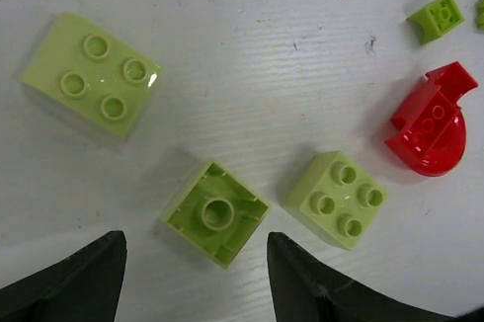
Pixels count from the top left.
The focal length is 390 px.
Operator: Suppose the red lego at pixel (430, 140) and a cup placed at the exact middle of the image trade positions. Which way does the red lego at pixel (430, 140) travel, left or right?
Robot: left
Operator: Starting your eye at the tiny green lego at pixel (336, 200) in the image and moving it to the square green lego at pixel (81, 66), does your gaze move right or left?
Robot: left
Operator: If the tiny green lego at pixel (336, 200) is to end up where the square green lego at pixel (81, 66) is now, must it go left or right in the camera view?
Robot: left
